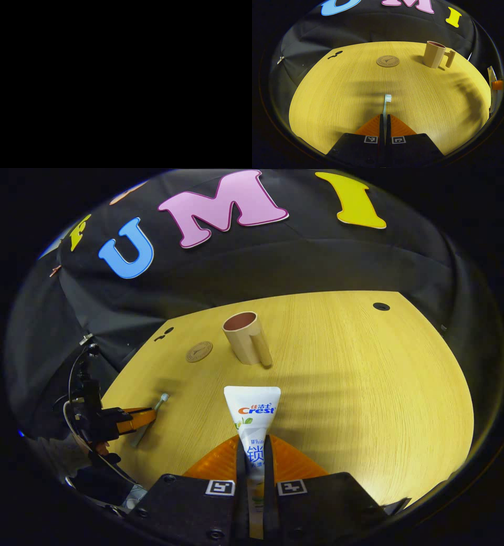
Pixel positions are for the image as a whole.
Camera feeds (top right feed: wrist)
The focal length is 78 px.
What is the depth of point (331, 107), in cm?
16.1
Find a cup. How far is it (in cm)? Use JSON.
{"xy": [434, 58], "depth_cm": 22.9}
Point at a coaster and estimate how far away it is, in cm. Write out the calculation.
Pixel: (388, 61)
Endpoints: (376, 61), (399, 61)
Apparent span = 399 − 376 = 23 px
Physical span ≈ 9.3 cm
Depth = focal length × physical span / apparent span = 78 × 9.3 / 23 = 31.5 cm
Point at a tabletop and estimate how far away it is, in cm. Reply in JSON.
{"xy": [340, 90], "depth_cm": 20.3}
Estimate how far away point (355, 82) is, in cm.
22.5
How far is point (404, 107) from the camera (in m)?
0.167
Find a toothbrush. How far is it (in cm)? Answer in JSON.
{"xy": [386, 98], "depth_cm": 17.8}
